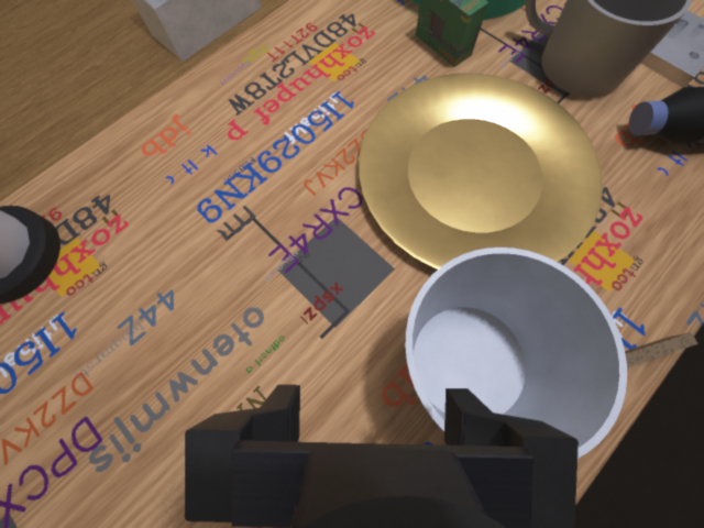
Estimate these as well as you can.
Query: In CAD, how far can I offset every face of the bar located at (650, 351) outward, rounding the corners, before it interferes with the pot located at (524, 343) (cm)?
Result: 5
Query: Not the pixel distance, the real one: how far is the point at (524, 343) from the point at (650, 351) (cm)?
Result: 9
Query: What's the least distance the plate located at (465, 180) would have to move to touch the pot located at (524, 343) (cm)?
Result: 2
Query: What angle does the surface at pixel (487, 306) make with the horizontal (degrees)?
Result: 81
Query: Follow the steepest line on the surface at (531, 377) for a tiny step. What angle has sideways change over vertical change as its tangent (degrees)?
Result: 8
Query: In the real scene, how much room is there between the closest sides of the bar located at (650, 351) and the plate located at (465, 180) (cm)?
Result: 8
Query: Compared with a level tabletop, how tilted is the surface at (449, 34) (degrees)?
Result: 90
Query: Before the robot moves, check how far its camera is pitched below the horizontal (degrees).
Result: 70
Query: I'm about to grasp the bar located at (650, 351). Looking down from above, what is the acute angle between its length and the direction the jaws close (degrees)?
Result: 18
